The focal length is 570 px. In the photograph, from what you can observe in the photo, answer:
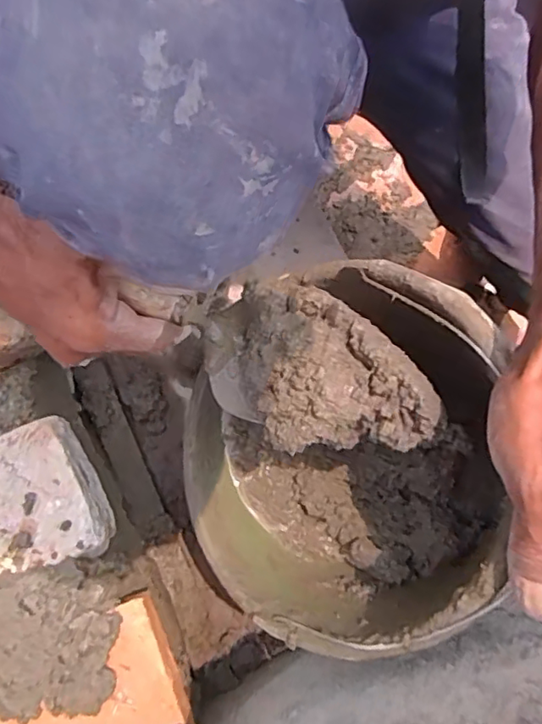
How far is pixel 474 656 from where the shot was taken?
32.8 cm

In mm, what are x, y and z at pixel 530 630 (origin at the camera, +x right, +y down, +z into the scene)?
(149, 154, 335)

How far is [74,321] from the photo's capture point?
0.296m

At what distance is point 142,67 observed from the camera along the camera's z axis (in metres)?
0.152

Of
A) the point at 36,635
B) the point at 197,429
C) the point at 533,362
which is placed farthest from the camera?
the point at 197,429

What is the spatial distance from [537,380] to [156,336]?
20.4 centimetres

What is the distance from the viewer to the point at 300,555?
44.9cm

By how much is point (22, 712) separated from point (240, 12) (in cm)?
38.8

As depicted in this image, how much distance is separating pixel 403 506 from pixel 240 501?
5.01 inches

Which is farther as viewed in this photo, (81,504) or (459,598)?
(81,504)

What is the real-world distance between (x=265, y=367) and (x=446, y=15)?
1.061 ft

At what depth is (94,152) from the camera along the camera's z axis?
6.41 inches

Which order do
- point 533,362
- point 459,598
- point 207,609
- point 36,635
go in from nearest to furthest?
point 533,362
point 459,598
point 36,635
point 207,609

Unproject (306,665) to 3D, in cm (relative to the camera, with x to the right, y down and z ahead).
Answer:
(2.8, 23.9, 45.9)

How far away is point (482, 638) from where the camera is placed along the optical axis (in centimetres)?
34.5

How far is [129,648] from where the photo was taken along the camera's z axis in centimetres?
35.9

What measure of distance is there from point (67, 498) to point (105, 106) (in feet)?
0.920

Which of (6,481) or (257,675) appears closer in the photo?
(6,481)

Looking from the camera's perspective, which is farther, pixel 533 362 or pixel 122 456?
pixel 122 456

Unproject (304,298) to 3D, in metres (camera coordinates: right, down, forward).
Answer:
(0.020, -0.038, 0.343)

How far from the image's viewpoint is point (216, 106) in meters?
0.157

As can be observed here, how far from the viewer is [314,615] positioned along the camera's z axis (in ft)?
1.230

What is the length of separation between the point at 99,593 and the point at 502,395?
27.2 centimetres
